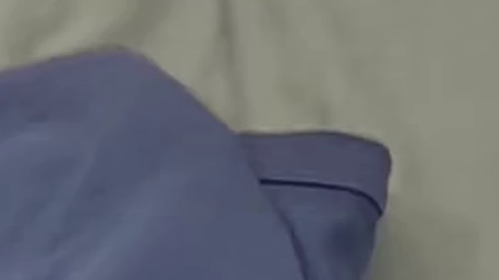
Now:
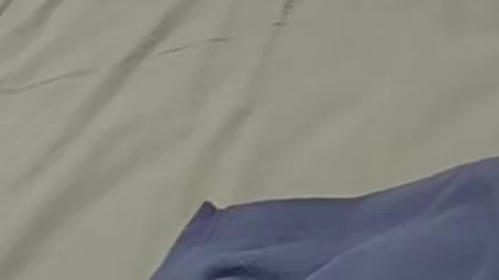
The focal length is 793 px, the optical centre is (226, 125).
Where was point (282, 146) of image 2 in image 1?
out of view
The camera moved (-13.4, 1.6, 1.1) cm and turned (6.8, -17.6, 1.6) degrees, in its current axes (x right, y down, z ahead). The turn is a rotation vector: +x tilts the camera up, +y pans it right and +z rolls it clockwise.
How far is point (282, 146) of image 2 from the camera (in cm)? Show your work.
In image 1: out of view, so can't triangulate
Estimated depth ≈ 34.1 cm
